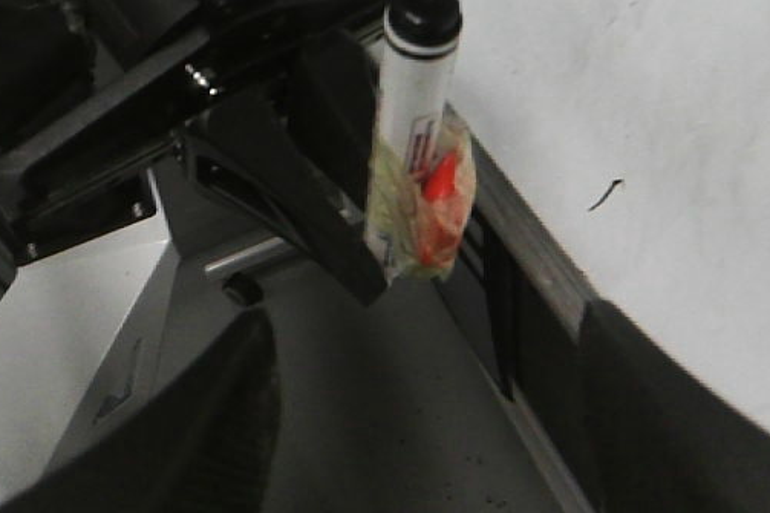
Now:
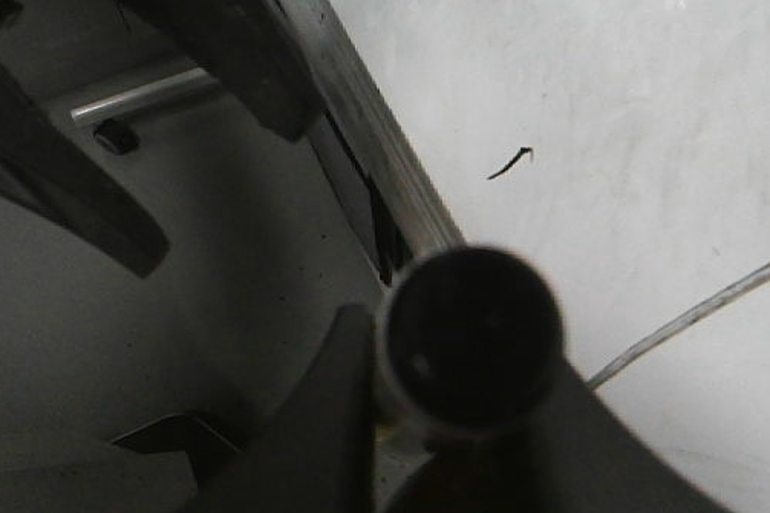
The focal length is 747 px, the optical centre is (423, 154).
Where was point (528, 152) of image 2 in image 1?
[620, 183]
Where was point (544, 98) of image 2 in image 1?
[627, 139]
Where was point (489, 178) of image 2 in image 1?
[589, 210]
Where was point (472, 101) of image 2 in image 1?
[569, 153]
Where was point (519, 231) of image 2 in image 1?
[620, 249]
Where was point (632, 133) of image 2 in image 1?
[702, 152]
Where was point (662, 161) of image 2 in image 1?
[728, 169]
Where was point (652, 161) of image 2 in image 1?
[721, 170]
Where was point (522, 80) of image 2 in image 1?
[608, 129]
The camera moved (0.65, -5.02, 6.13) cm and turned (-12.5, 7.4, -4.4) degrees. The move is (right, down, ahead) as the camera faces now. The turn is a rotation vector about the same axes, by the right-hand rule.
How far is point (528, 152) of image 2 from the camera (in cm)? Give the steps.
Same point in image 1: (620, 183)
Lens distortion: small
Without the rotation = (620, 183) rotated by (12.5, -7.4, 4.4) degrees = (525, 31)
Shift in y = 31 - 152 = -121 px
Pixels from centre = 31 - 154 = -123 px
Depth = (focal length × move down - pixels from centre × move ahead) / shift = (747 × (-5.02) - (-123) × 6.13) / (-121) = (-3749.94 - (-753.99)) / (-121) = -2995.95 / (-121) = 24.8 cm
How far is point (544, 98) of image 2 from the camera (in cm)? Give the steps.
Same point in image 1: (627, 139)
Lens distortion: small
Without the rotation = (627, 139) rotated by (12.5, -7.4, 4.4) degrees = (537, -13)
Shift in y = -13 - 98 = -111 px
Pixels from centre = -13 - 154 = -167 px
Depth = (focal length × move down - pixels from centre × move ahead) / shift = (747 × (-5.02) - (-167) × 6.13) / (-111) = (-3749.94 - (-1023.71)) / (-111) = -2726.23 / (-111) = 24.6 cm
